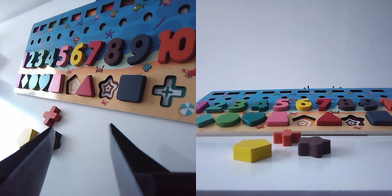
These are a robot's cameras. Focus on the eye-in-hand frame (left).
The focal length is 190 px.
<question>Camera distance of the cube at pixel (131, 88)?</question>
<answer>The camera is 22.1 centimeters from the cube at pixel (131, 88).</answer>
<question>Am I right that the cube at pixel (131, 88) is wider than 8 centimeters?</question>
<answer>No.</answer>
